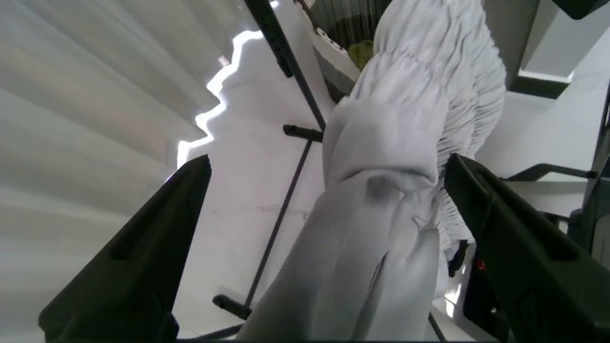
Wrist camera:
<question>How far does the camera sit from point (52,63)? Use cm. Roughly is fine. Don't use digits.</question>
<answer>eighty-five centimetres</answer>
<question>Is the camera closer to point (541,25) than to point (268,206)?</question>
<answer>yes</answer>
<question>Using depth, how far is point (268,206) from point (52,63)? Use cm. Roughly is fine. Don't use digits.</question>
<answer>eighty centimetres</answer>
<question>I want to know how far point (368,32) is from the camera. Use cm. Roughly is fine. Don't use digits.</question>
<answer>one hundred twenty-three centimetres</answer>
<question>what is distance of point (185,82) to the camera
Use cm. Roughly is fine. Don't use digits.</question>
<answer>one hundred twenty-five centimetres</answer>
